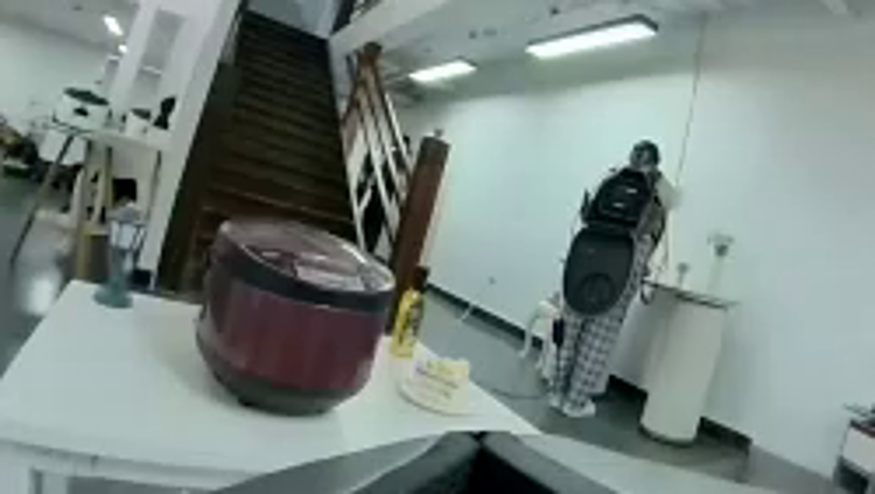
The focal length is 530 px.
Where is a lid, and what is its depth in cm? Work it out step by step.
Location: (302, 261)
Opposite edges: (218, 233), (391, 291)
Size in pixels = sqrt((391 - 218)^2 + (291 - 233)^2) = 182 px
Real size ≈ 24.5 cm
Depth = focal length * real size / size in pixels = 530 * 24.5 / 182 = 71.3 cm
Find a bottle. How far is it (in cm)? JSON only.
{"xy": [411, 299], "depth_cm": 114.4}
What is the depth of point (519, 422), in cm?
89.5
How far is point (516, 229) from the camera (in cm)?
457.1
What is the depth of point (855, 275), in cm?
223.0
